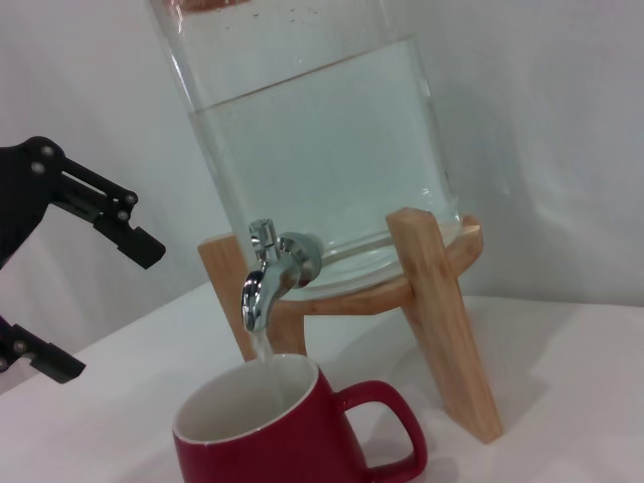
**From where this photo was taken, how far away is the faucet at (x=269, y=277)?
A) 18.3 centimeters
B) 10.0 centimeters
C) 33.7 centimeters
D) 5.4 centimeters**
C) 33.7 centimeters

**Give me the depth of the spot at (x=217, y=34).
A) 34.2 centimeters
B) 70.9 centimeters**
A) 34.2 centimeters

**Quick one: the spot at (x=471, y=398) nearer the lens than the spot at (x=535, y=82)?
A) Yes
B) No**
A) Yes

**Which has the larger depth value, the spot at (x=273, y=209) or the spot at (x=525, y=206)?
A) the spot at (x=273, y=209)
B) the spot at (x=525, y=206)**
B) the spot at (x=525, y=206)

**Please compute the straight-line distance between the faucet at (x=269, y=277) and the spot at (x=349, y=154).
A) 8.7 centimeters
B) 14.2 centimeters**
A) 8.7 centimeters

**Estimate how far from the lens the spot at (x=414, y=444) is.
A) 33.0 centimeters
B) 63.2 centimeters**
A) 33.0 centimeters

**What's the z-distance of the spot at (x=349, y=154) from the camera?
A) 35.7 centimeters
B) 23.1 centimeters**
A) 35.7 centimeters

